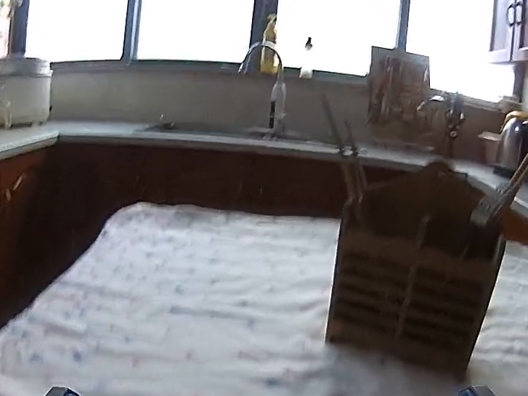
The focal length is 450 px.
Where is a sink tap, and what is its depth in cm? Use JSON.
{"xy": [278, 87], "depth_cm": 172.9}
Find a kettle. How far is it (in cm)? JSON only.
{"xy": [517, 139], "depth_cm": 138.0}
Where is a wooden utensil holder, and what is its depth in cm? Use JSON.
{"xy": [415, 273], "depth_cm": 37.6}
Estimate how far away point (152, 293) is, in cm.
48.8
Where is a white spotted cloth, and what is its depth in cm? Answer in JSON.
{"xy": [190, 317], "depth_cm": 45.0}
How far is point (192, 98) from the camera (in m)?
1.945
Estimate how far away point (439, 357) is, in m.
0.388
